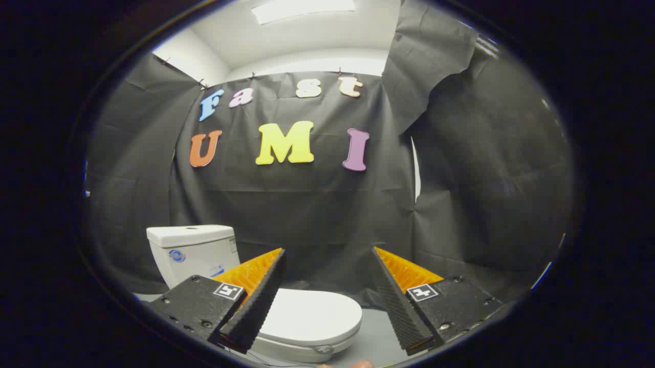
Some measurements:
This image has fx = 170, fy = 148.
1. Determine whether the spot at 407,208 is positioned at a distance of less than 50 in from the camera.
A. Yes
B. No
A
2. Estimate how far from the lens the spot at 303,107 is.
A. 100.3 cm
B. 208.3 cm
A
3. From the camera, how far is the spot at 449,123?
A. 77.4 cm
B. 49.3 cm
B
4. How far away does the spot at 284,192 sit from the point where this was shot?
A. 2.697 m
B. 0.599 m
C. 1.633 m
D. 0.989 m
D
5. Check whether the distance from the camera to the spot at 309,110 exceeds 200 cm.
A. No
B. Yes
A
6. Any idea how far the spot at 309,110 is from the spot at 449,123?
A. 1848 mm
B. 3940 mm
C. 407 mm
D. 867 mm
D
